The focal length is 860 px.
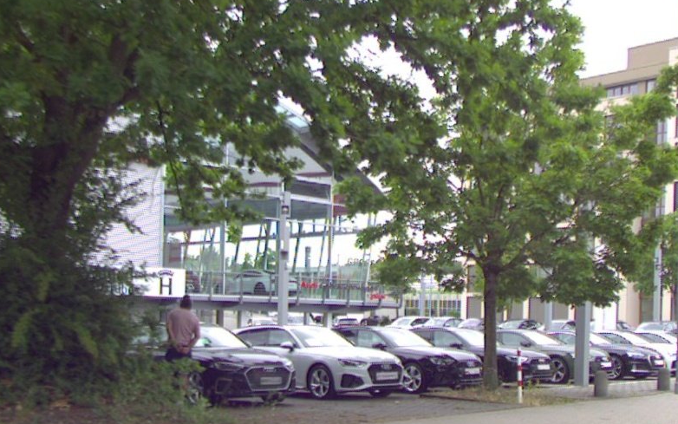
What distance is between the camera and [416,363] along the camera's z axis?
1780 cm

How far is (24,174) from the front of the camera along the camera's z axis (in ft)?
33.4

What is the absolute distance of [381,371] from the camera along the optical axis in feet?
51.5

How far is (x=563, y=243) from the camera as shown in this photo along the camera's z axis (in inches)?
702

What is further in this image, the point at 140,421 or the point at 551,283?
the point at 551,283

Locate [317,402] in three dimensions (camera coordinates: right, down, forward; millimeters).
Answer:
(-356, 3109, 14359)

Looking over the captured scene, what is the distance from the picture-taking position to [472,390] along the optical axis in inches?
627

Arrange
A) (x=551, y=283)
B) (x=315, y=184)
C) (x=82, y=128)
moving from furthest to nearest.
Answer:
(x=315, y=184), (x=551, y=283), (x=82, y=128)

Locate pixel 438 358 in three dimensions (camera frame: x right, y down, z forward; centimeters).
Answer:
(203, 291, 1772)

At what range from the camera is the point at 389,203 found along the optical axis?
56.7 ft

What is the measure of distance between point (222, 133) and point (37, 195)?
90.8 inches

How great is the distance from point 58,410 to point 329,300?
2774cm

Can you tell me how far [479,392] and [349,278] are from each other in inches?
870

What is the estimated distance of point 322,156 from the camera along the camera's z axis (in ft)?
27.2

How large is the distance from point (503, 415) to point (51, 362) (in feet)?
21.6

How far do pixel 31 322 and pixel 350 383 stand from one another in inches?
288

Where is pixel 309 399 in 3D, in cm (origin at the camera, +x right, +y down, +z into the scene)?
(-54, 328, 1545)

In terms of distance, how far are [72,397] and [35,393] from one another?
416 millimetres

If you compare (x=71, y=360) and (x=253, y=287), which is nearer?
(x=71, y=360)

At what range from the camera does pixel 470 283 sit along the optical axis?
17.9 metres

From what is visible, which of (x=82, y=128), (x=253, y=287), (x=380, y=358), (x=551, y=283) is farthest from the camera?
(x=253, y=287)

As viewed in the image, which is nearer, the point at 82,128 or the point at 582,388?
the point at 82,128

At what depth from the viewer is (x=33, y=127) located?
11462mm
